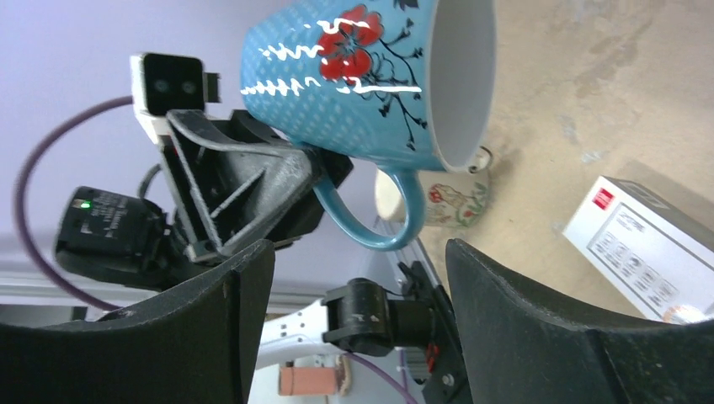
The white box at (646,244) is fixed in place; which horizontal direction should the blue mug be shifted to reach it?

Right

To get to the blue mug, what vertical direction in the photo does the white box at (646,244) need to move in?

Up

The blue mug stays put while the white box at (646,244) is moved to it. Is that move closer to the camera or farther from the camera?

Closer

